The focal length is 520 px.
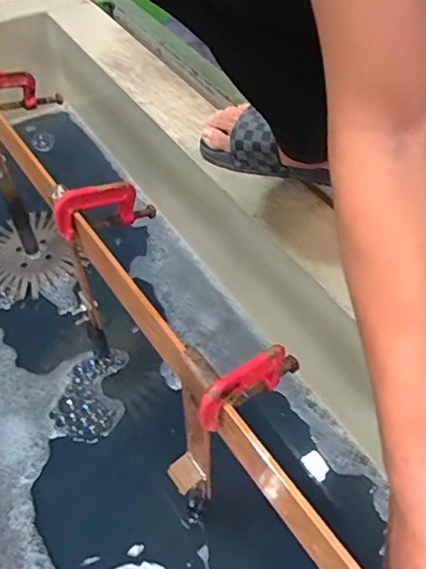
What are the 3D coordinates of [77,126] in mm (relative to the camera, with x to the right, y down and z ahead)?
(-328, -384, 1265)

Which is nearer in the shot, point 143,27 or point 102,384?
point 102,384

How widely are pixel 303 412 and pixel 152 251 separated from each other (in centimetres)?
40.6

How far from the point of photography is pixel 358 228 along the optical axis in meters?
0.296

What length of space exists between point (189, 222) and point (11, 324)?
0.370m

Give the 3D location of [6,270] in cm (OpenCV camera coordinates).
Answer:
(-36.4, -2.7, 95.5)

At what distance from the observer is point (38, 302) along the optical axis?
921mm

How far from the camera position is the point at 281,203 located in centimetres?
72.6

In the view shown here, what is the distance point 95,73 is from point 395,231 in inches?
39.00

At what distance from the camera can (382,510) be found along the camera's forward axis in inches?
27.50

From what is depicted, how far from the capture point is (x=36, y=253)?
0.968 metres

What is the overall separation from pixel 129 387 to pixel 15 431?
0.542 ft

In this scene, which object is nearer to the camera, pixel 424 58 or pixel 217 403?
pixel 424 58

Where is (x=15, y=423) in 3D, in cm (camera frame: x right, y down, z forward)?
(-27.7, 19.4, 77.6)

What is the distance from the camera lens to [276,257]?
3.468ft

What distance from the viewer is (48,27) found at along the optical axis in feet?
3.699

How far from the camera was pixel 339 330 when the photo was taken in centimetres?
88.8

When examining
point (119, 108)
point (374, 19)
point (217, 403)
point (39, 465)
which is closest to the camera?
point (374, 19)

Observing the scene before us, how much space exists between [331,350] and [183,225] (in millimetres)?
386

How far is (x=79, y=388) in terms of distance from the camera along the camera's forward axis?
31.61 inches

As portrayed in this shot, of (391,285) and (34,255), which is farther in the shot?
(34,255)

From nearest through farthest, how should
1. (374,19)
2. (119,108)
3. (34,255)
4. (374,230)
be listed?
(374,19) < (374,230) < (34,255) < (119,108)

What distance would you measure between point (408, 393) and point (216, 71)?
78.1 centimetres
